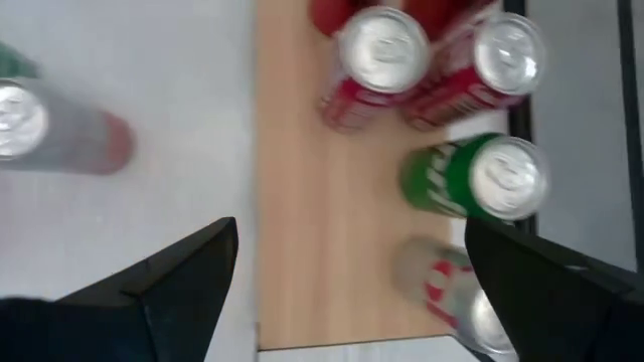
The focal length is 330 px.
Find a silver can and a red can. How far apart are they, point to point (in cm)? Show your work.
Silver can: pixel (61, 136), depth ≈ 22.6 cm
Red can: pixel (488, 65), depth ≈ 22.8 cm
Difference in the image plane ≈ 30.3 cm
Depth difference = 22.8 - 22.6 = 0.2 cm
Straight-line distance = √(difference in the image plane² + depth difference²) = √(30.3² + 0.2²) = 30.3 cm
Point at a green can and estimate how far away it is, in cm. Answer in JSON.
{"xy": [477, 176], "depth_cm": 22.6}
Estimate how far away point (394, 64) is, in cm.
21.8
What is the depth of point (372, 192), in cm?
33.5
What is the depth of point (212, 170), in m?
0.36
